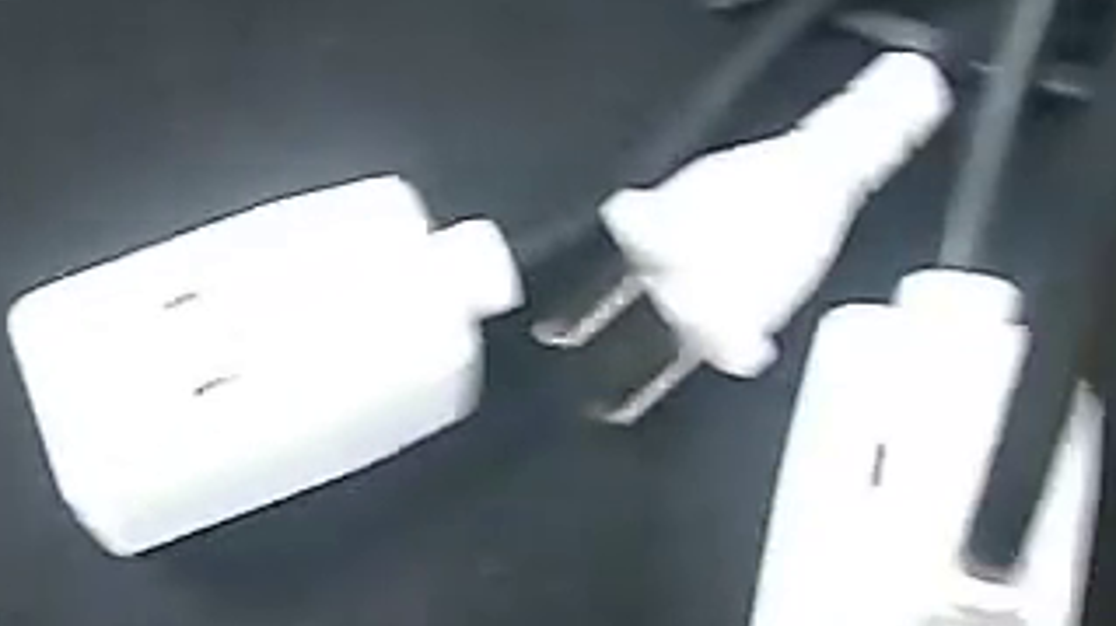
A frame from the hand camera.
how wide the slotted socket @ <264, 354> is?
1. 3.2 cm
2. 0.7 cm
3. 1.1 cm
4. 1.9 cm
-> 1
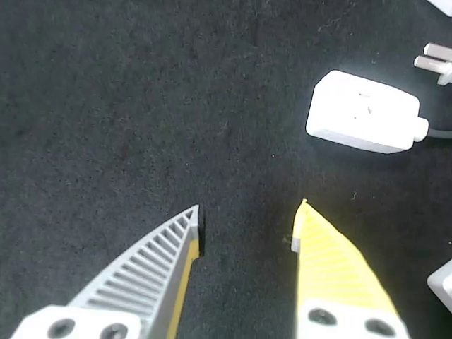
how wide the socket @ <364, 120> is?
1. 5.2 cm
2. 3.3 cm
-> 2
